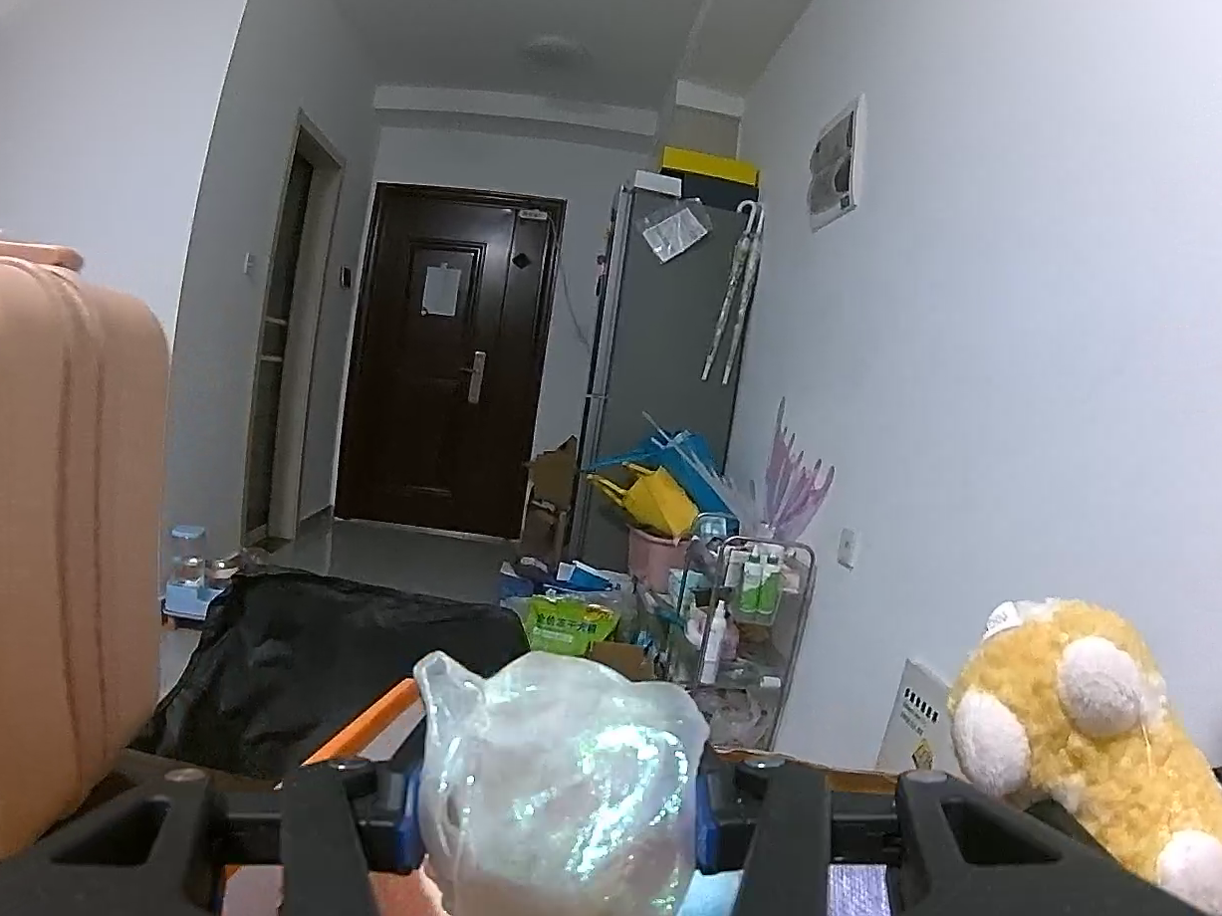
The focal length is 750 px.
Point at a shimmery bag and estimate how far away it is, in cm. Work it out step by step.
Position in the image: (564, 790)
Edges: (419, 793), (694, 793)
Span in pixels = 694 - 419 = 275 px
Actual span ≈ 4.4 cm
Depth = focal length × actual span / span in pixels = 750 × 4.4 / 275 = 12.0 cm
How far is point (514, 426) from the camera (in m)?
4.538
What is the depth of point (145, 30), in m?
1.931
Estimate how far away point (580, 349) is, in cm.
445.3
